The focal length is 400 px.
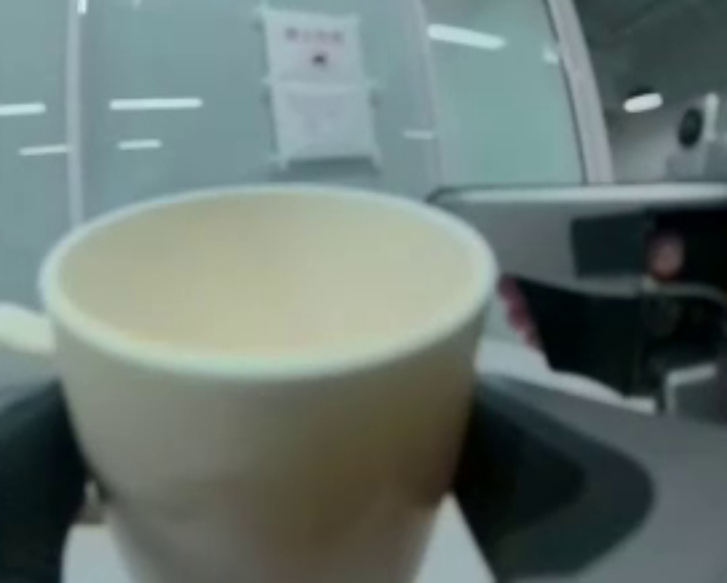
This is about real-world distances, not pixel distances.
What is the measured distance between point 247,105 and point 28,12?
62.4 centimetres

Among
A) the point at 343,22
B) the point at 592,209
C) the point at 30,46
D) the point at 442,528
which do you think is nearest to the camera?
the point at 592,209

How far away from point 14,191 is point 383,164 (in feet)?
3.193

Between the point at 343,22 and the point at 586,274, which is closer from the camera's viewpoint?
the point at 586,274

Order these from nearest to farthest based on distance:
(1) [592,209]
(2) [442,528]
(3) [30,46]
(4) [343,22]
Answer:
1. (1) [592,209]
2. (2) [442,528]
3. (3) [30,46]
4. (4) [343,22]

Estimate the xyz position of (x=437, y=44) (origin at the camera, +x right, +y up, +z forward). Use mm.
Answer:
(302, 858, 1283)

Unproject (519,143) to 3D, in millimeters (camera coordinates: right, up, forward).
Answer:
(643, 558, 1542)

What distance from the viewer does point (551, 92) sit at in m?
1.634

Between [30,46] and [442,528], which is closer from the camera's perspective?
[442,528]

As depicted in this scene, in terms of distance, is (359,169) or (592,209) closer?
(592,209)

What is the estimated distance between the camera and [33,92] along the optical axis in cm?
63.7

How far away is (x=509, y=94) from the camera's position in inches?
58.97

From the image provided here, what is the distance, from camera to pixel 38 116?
2.151ft

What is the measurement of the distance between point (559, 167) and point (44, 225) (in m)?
1.881

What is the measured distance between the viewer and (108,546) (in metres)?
0.363

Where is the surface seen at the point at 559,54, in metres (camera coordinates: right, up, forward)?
(0.944, 0.997, 1.600)

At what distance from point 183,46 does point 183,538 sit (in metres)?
1.055

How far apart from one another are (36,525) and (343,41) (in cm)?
123.0

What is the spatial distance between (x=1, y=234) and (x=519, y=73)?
6.189 feet

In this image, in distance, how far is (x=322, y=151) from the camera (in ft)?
3.378

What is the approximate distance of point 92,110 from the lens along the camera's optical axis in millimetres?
719

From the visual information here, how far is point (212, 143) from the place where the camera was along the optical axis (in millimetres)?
881

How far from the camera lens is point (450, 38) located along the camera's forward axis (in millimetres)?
1318
